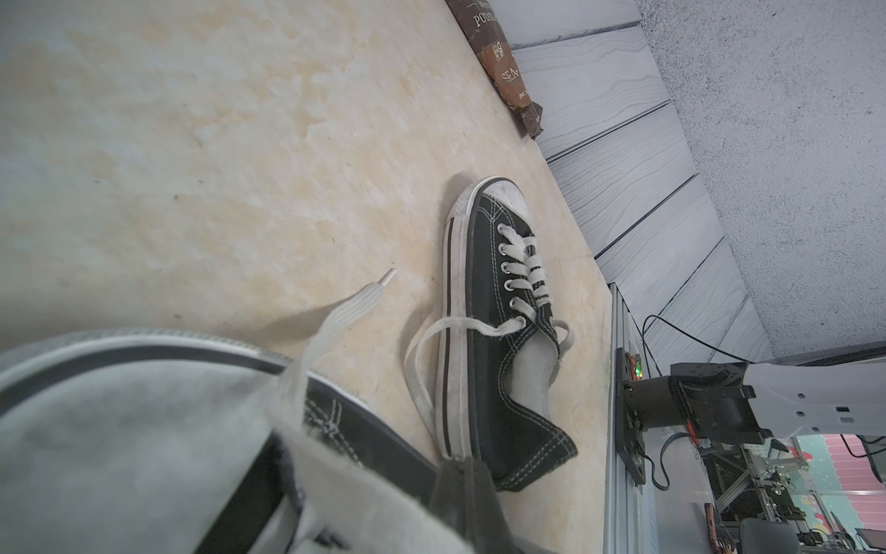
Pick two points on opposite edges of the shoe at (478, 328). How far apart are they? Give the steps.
True size ≈ 16.3 cm
Endpoints: (444, 232), (533, 480)
Size in pixels = sqrt((533 - 444)^2 + (480 - 232)^2) = 263 px
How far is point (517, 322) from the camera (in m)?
0.221
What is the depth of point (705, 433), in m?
0.377
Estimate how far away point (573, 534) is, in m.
0.254
